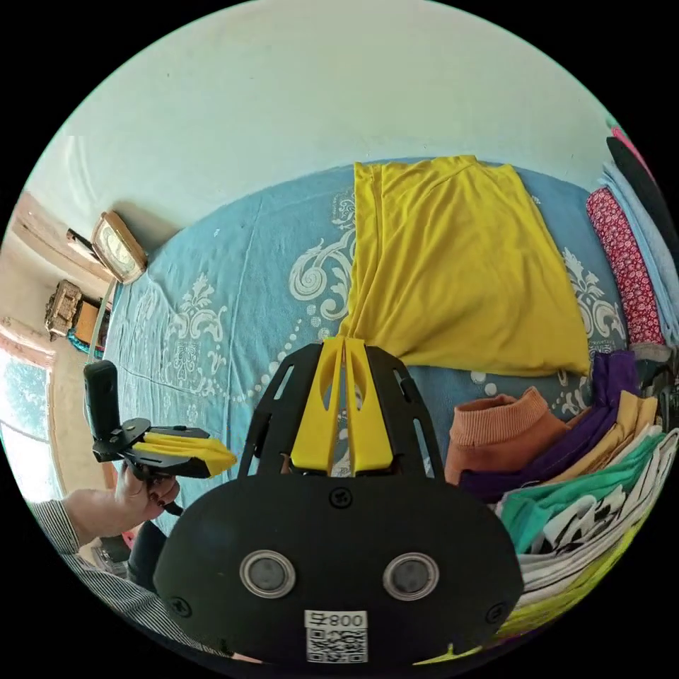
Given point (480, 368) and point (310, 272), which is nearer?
point (480, 368)

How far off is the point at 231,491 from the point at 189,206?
0.872m

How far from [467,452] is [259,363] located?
299 mm

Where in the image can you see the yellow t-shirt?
[459,268]

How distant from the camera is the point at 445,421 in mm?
209

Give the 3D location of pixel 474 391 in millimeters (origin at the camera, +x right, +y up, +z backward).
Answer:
(163, -56, -208)

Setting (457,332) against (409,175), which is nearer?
(457,332)

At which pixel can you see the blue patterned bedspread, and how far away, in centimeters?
(234, 297), 35.8 centimeters

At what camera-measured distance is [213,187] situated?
429mm

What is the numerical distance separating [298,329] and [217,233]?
440 mm

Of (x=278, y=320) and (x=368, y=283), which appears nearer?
(x=368, y=283)

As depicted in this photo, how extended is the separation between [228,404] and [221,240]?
42.3 centimetres

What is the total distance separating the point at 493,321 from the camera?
0.686ft

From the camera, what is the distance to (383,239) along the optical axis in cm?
28.2

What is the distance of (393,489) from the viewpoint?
0.047m

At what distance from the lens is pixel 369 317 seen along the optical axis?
252mm

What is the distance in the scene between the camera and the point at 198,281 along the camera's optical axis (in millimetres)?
417

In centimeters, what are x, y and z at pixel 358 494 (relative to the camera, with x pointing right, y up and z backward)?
(0.4, -4.1, -4.6)

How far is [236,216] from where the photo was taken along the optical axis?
44.0 centimetres

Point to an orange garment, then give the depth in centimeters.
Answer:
[495, 424], 13.8 centimeters
